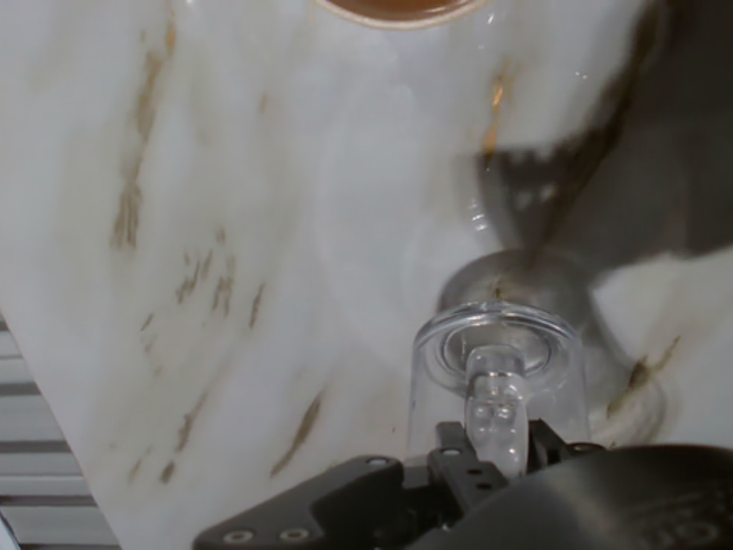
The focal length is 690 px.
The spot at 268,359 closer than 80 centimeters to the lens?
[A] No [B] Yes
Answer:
[B]
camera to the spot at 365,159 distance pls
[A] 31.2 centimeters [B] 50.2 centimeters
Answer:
[A]
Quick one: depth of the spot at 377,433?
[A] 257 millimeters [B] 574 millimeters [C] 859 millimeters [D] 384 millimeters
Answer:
[D]
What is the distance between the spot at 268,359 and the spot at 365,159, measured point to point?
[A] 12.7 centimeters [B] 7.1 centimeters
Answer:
[A]
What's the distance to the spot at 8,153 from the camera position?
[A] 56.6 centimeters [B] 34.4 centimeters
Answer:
[B]
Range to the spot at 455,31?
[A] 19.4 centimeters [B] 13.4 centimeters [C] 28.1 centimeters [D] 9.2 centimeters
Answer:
[C]
